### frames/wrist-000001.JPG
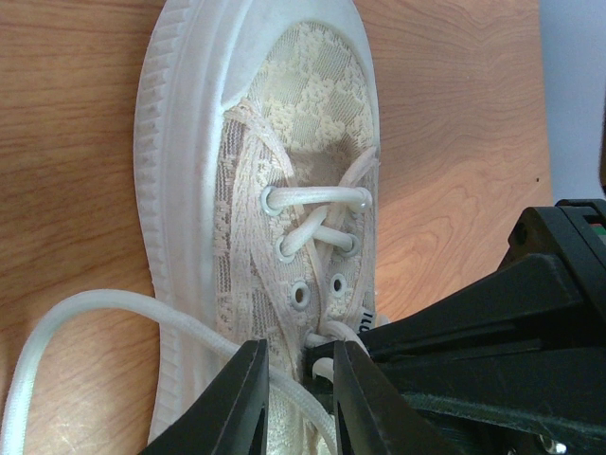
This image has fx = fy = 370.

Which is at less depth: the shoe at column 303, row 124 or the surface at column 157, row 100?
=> surface at column 157, row 100
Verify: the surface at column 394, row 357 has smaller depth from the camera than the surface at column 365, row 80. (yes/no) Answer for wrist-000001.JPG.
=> Yes.
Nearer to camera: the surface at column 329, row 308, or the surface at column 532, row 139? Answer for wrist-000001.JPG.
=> surface at column 329, row 308
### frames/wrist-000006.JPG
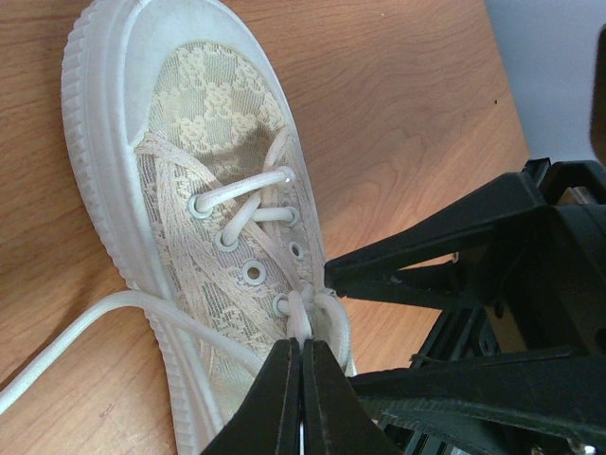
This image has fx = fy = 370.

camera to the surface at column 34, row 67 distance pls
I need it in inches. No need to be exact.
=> 6
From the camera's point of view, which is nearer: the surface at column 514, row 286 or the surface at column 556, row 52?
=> surface at column 514, row 286
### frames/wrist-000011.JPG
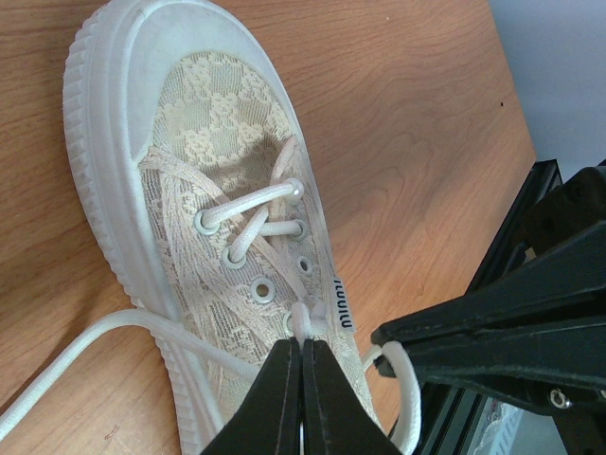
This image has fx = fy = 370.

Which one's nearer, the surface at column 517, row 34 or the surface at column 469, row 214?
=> surface at column 469, row 214
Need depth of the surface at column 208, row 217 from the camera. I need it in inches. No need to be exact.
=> 5
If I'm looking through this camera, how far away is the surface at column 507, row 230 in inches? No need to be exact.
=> 17
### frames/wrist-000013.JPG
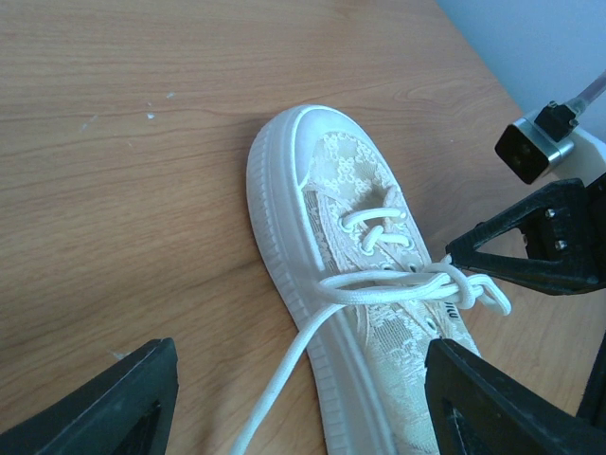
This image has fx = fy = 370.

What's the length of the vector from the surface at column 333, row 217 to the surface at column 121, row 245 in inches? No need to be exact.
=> 4
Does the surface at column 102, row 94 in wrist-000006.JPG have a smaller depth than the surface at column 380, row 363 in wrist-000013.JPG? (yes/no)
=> Yes.
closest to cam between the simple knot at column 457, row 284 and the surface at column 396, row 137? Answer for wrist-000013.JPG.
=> simple knot at column 457, row 284
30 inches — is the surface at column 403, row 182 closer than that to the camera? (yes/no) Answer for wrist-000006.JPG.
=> Yes.
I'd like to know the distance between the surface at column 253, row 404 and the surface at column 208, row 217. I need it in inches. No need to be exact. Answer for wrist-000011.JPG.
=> 3
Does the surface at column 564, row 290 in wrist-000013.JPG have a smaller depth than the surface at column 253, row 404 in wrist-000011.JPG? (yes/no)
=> No.
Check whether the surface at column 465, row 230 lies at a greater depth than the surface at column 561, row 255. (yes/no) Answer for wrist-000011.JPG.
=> Yes.
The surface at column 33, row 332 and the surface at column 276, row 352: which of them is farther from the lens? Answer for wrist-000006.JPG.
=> surface at column 33, row 332
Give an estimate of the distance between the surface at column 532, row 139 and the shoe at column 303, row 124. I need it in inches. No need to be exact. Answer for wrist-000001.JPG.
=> 18
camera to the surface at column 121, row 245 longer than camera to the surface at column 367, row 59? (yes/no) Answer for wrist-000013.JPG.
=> No.
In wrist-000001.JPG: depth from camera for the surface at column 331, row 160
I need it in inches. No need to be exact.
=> 6
